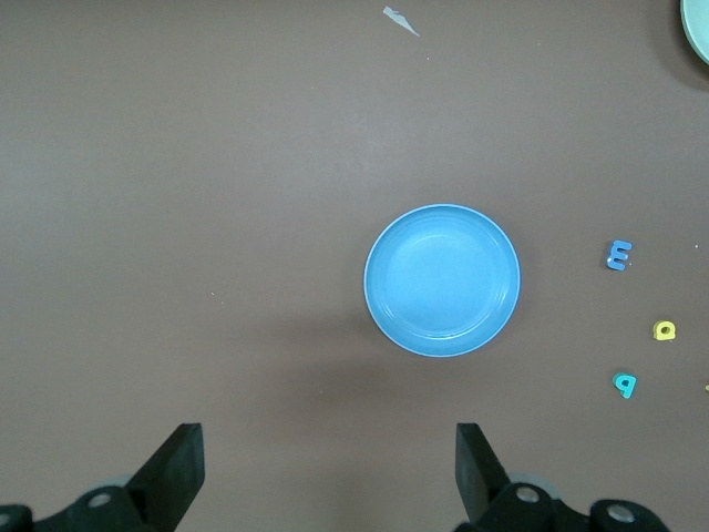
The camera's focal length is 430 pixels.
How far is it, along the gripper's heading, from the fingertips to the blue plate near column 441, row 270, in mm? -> 403 mm
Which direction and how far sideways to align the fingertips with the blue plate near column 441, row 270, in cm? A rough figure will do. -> Right: 12 cm
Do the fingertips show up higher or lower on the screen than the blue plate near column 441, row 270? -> Lower
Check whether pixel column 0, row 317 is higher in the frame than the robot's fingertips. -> Yes
